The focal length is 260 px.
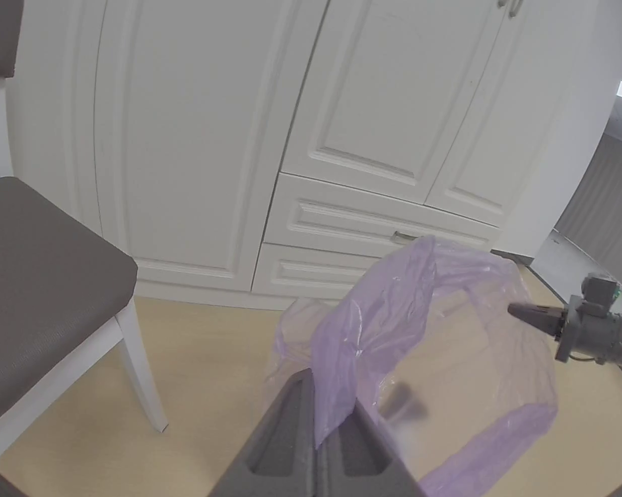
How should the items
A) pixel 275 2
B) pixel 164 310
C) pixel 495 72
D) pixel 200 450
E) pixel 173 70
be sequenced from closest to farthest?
pixel 275 2 → pixel 173 70 → pixel 200 450 → pixel 495 72 → pixel 164 310

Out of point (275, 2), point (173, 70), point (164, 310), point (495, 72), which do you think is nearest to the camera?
point (275, 2)

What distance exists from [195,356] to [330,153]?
0.59m

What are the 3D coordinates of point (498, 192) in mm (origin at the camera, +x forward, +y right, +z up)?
(697, 586, 174)

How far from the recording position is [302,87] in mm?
450

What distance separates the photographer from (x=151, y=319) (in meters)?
0.64

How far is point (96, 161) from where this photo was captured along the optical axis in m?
0.44

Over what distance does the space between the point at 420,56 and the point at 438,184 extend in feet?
1.07

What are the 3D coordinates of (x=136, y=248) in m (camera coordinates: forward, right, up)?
(0.581, -0.438, -0.001)

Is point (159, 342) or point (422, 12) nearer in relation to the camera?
point (422, 12)

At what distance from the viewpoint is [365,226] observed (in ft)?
2.19

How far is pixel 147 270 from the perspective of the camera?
0.62 meters

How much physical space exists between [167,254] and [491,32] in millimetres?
959

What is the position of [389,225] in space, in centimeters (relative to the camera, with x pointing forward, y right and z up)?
(68.1, 21.0, 6.3)

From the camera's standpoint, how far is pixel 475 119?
1.790 feet

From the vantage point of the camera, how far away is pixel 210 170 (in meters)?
0.51

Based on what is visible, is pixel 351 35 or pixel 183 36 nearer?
pixel 183 36

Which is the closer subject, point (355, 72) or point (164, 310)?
point (355, 72)

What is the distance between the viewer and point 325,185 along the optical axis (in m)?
0.58

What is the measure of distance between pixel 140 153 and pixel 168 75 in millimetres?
165

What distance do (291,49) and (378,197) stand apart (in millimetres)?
384

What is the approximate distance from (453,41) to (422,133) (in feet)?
0.73

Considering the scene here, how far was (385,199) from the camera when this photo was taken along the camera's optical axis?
0.63m
